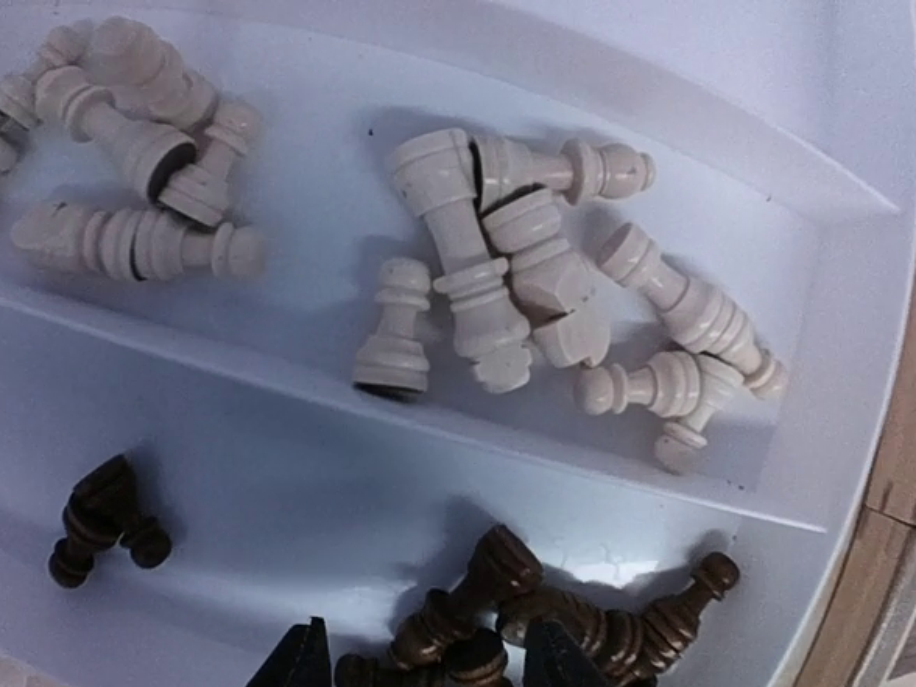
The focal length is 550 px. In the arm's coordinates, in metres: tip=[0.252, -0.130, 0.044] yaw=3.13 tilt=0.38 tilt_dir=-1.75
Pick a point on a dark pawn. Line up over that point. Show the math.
Dark pawn: at (474, 661)
Going straight down, the gripper lands at: (415, 571)
Offset right in the picture ≈ 0.012 m
Offset up in the picture ≈ -0.018 m
Picture right, in the arm's axes = (cos(yaw), sin(yaw)) = (cos(3.13), sin(3.13)) = (-1.000, 0.012)
Picture up, in the arm's axes = (-sin(yaw), cos(yaw)) = (-0.012, -1.000)
Move = offset right · picture right + offset up · picture up = 0.012 · (-1.000, 0.012) + (-0.018) · (-0.012, -1.000) = (-0.012, 0.018) m
Target = tip + move = (0.252, -0.130) + (-0.012, 0.018) = (0.240, -0.112) m
Distance to move = √((-0.012)² + 0.018²) = 0.022 m
Already lined up (within 0.02 m)? 0.022 ≥ 0.02, so no
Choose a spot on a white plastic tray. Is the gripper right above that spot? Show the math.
White plastic tray: at (315, 497)
Going straight down, the gripper lands at: (415, 571)
Offset right in the picture ≈ -0.023 m
Offset up in the picture ≈ 0.020 m
Picture right, in the arm's axes = (cos(yaw), sin(yaw)) = (cos(3.13), sin(3.13)) = (-1.000, 0.012)
Picture up, in the arm's axes = (-sin(yaw), cos(yaw)) = (-0.012, -1.000)
Move = offset right · picture right + offset up · picture up = -0.023 · (-1.000, 0.012) + 0.020 · (-0.012, -1.000) = (0.023, -0.020) m
Target = tip + move = (0.252, -0.130) + (0.023, -0.020) = (0.275, -0.150) m
Distance to move = √(0.023² + (-0.020)²) = 0.030 m
Lined up (within 0.02 m)? 0.030 ≥ 0.02, so no
